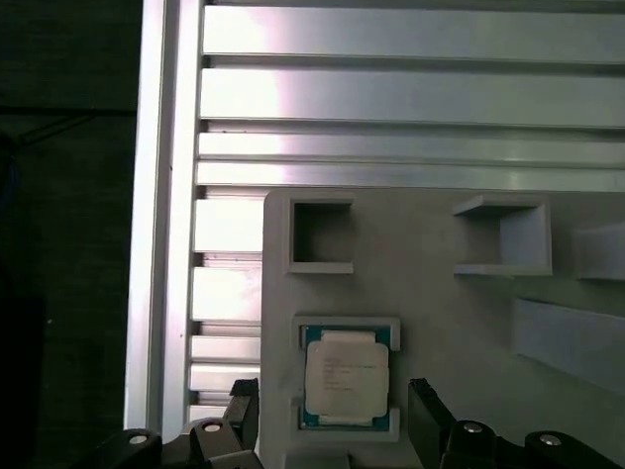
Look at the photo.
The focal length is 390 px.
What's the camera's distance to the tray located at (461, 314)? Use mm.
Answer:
That's 221 mm.
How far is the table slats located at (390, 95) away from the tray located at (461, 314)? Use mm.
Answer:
It comes to 134 mm.
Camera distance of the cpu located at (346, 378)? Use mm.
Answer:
It's roughly 203 mm from the lens.
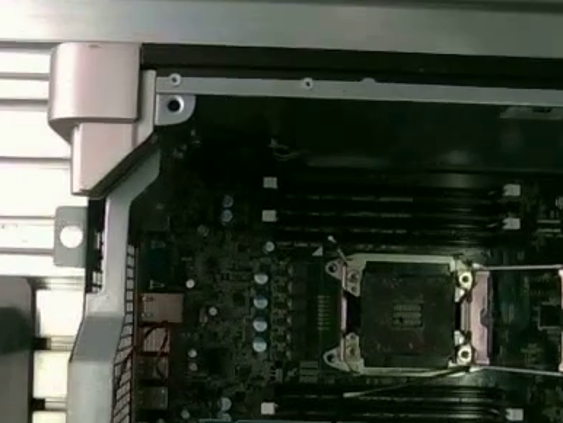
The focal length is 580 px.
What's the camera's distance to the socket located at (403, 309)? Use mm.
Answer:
That's 360 mm.
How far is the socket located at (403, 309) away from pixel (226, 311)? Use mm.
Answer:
It comes to 109 mm.
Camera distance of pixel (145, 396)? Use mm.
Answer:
It's roughly 327 mm from the lens.
